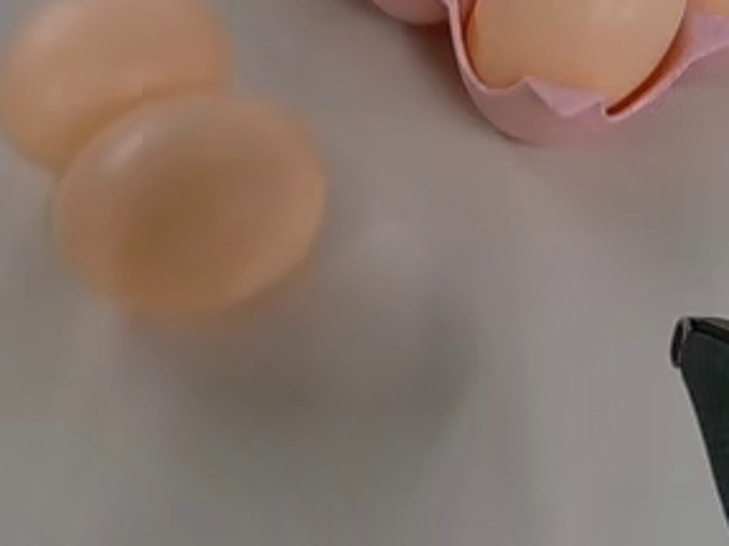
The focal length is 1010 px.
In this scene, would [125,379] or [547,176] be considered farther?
[547,176]

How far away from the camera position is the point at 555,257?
0.673ft

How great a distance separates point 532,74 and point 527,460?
0.279 feet

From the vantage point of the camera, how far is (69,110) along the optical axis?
18.5 cm

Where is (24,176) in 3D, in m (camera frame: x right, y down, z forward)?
(-0.071, -0.020, 0.206)

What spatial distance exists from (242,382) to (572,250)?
0.075m

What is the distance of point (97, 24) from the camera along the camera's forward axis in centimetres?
18.9

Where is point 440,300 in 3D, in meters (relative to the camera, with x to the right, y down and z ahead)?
(0.014, 0.005, 0.193)

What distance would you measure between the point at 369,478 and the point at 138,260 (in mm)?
55

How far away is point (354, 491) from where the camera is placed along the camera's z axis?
0.162 metres

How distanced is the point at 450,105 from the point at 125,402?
0.358 feet

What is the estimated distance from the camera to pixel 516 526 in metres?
0.160

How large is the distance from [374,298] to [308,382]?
24 millimetres

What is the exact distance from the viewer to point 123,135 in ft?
0.592

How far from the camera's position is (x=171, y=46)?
0.635 feet

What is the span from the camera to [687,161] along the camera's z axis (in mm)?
230

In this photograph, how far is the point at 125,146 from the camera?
178mm

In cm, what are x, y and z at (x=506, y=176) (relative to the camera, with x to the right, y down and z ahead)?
(3.0, -2.1, 22.1)

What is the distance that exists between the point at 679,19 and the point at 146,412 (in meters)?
0.136
